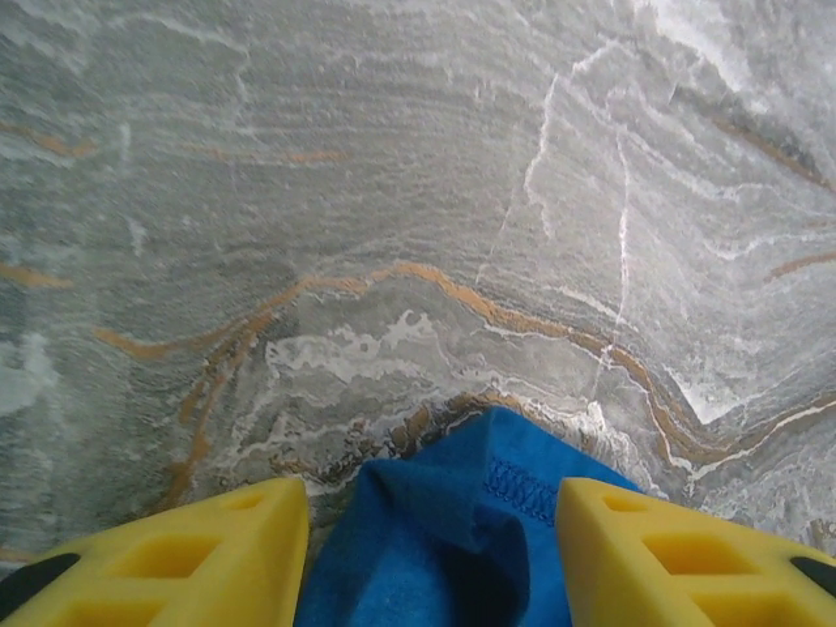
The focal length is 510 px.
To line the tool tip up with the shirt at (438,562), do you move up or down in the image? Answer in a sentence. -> Seen from the hand camera, aiming at the shirt at (438,562) calls for a shift down.
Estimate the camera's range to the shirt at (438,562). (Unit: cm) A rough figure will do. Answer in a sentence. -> Along the camera's viewing axis, the shirt at (438,562) is 10 cm out.
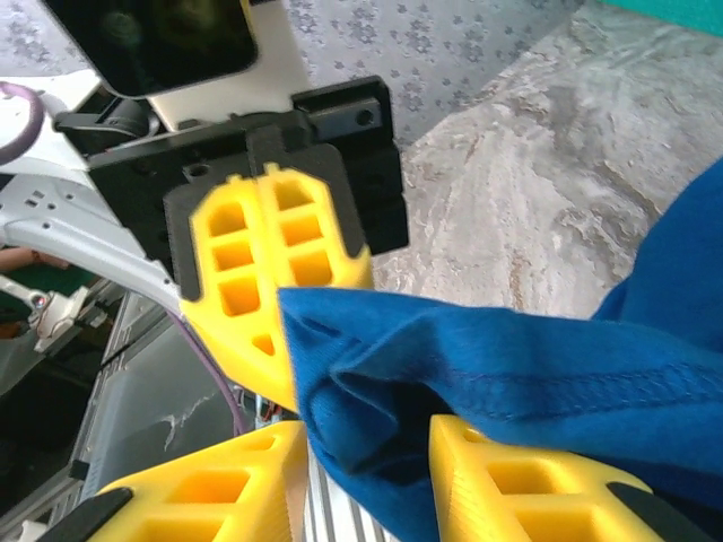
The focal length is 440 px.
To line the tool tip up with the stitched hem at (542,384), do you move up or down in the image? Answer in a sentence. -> Seen from the hand camera, aiming at the stitched hem at (542,384) calls for a shift up.
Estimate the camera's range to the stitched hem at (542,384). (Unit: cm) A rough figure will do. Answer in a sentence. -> Along the camera's viewing axis, the stitched hem at (542,384) is 7 cm out.
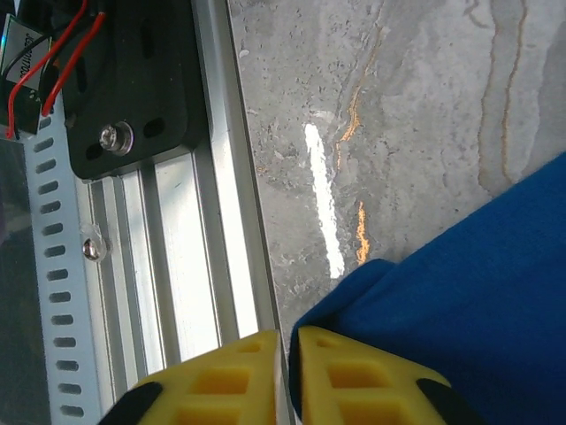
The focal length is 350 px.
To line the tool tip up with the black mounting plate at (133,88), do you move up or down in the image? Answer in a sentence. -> Seen from the hand camera, aiming at the black mounting plate at (133,88) calls for a shift up.
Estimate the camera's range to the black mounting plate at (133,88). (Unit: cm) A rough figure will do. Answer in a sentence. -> Along the camera's viewing axis, the black mounting plate at (133,88) is 13 cm out.
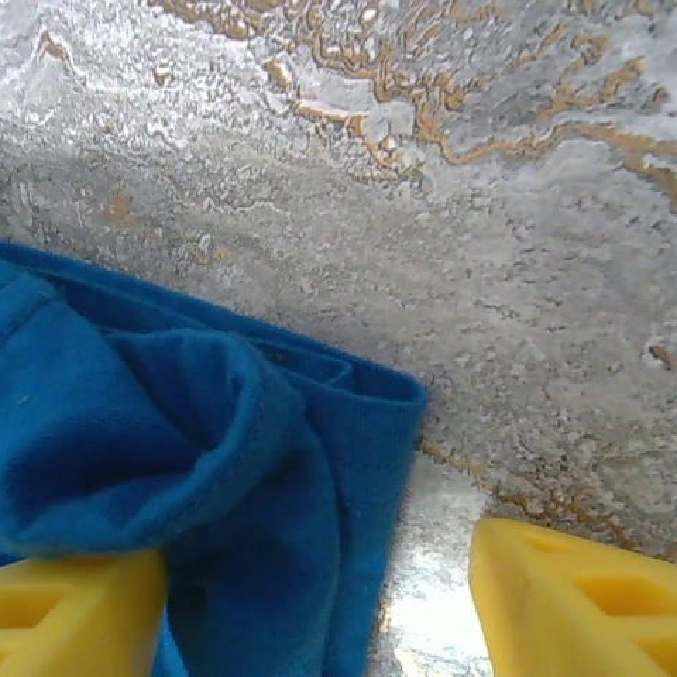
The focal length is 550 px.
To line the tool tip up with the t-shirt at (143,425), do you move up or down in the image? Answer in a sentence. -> Seen from the hand camera, aiming at the t-shirt at (143,425) calls for a shift up.
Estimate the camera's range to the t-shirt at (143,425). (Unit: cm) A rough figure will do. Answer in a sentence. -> Along the camera's viewing axis, the t-shirt at (143,425) is 8 cm out.
